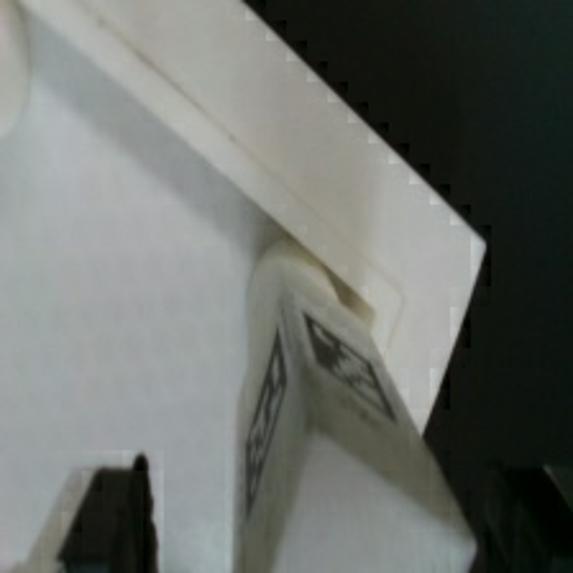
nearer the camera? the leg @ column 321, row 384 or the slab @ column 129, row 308 the leg
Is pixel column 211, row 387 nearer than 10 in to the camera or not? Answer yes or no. yes
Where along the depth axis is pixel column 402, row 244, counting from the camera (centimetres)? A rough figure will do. 13 cm
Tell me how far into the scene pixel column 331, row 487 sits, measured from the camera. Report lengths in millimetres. 61 mm
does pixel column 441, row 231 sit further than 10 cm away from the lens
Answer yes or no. yes
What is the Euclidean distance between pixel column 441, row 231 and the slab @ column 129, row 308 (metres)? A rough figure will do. 0.11 m
